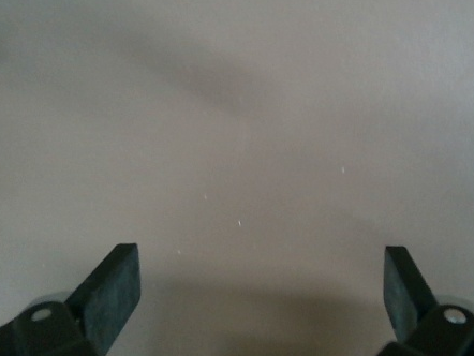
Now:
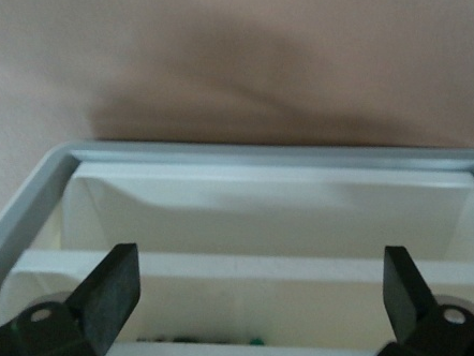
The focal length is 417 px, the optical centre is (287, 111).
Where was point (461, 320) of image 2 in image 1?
on the gripper
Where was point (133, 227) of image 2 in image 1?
out of view
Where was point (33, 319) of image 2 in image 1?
on the gripper
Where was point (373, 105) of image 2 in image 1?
out of view
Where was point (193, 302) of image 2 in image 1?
out of view
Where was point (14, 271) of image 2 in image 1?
out of view
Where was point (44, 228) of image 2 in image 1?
out of view
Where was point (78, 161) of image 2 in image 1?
out of view
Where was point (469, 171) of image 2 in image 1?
out of view
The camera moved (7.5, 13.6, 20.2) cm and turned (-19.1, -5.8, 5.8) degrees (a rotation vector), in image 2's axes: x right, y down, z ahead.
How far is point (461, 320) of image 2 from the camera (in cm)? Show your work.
Same point in image 1: it moves with the camera, so can't triangulate
Depth ≈ 10.3 cm
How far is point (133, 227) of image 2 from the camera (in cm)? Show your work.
Same point in image 1: out of view, so can't triangulate
Depth ≈ 28.9 cm
